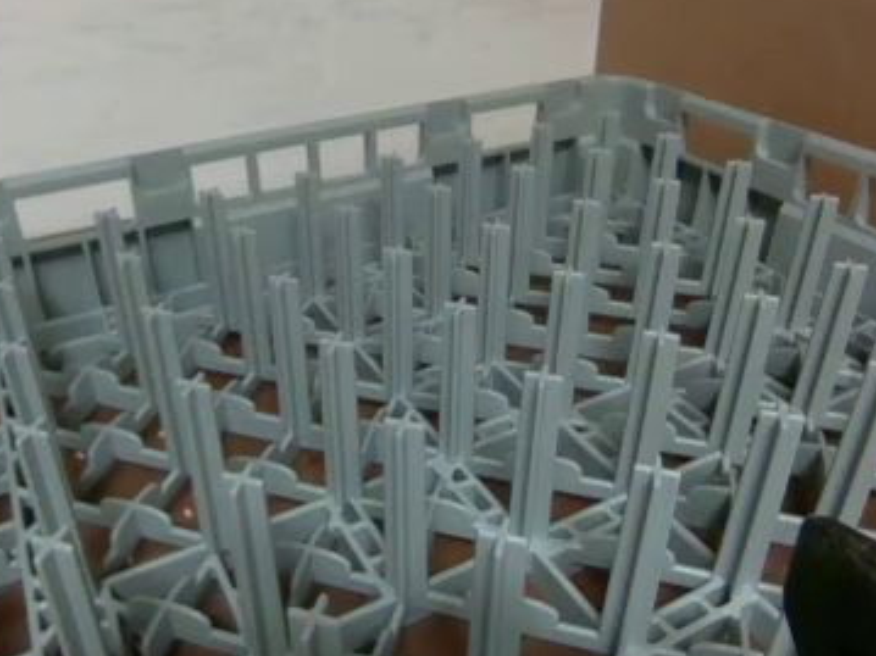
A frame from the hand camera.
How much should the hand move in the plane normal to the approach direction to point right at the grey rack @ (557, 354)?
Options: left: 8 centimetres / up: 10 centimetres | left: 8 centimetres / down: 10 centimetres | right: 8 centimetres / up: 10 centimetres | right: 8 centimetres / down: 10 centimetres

right: 8 centimetres / down: 10 centimetres

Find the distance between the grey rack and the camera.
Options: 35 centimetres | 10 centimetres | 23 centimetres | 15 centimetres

35 centimetres

